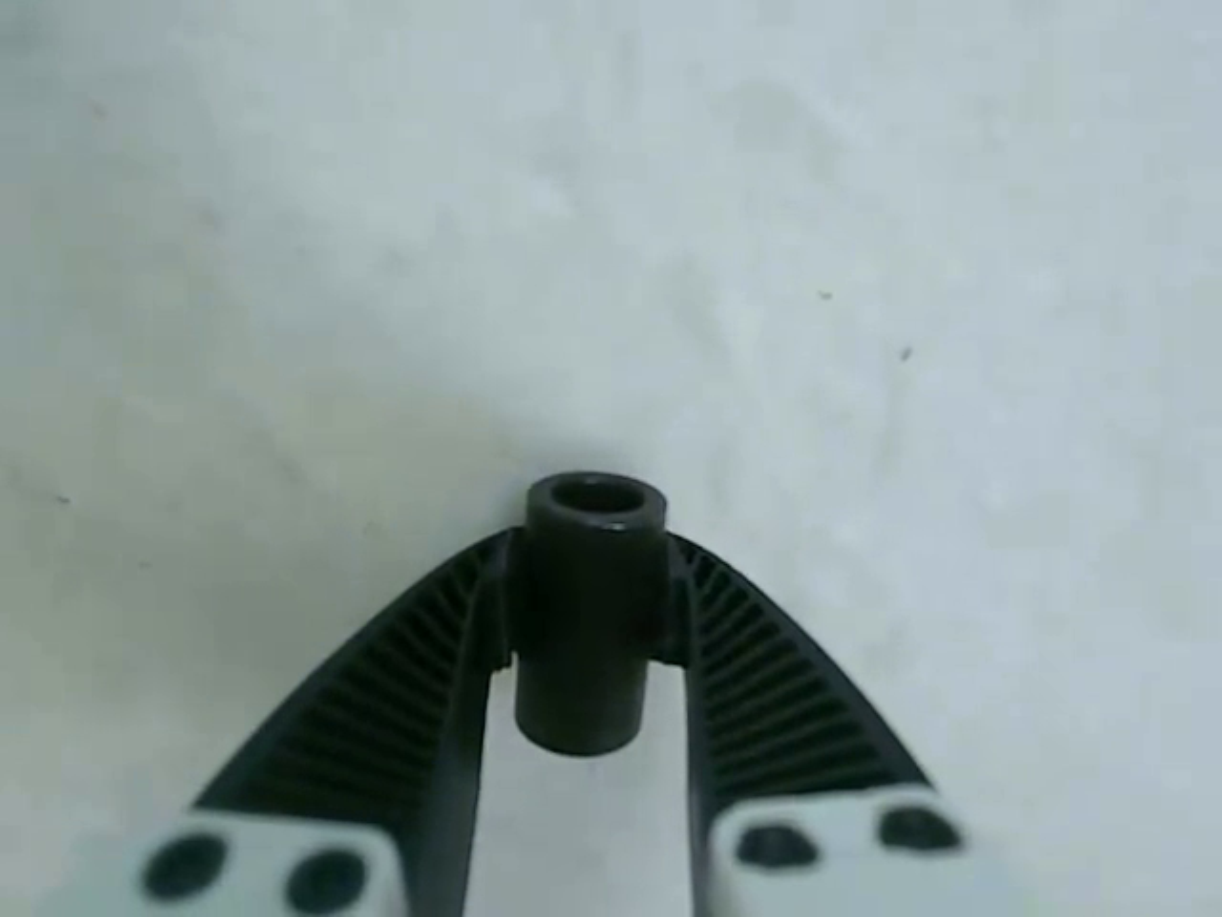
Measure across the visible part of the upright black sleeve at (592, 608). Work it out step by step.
Physical size ~ 4.1 cm
Edge pixels: (592, 472), (592, 755)
Apparent size = 755 - 472 = 283 px
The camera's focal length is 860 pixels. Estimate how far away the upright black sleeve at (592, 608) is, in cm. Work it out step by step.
Depth = focal length * physical size / apparent size = 860 * 4.1 / 283 = 12.5 cm
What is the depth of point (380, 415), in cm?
12.5
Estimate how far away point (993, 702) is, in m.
0.139
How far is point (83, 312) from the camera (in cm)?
12.1
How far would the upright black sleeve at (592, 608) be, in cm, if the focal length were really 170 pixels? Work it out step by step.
Depth = focal length * physical size / apparent size = 170 * 4.1 / 283 = 2.5 cm
